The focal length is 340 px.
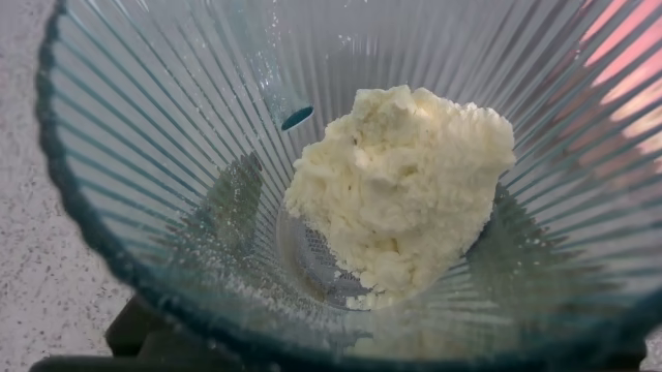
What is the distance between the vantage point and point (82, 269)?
212mm

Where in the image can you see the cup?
(155,155)

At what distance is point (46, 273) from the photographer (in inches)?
8.50

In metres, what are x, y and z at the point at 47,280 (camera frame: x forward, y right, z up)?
(0.214, -0.180, -0.062)

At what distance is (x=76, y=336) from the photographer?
0.20 metres

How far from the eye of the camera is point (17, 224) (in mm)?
232

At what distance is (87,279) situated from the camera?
0.686ft

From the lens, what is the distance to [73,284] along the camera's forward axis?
210 mm

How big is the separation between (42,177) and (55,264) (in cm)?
7.0

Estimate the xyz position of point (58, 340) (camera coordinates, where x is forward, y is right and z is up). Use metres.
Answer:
(0.200, -0.161, -0.094)

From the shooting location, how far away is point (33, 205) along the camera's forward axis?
236mm

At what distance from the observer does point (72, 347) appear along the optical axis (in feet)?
0.64
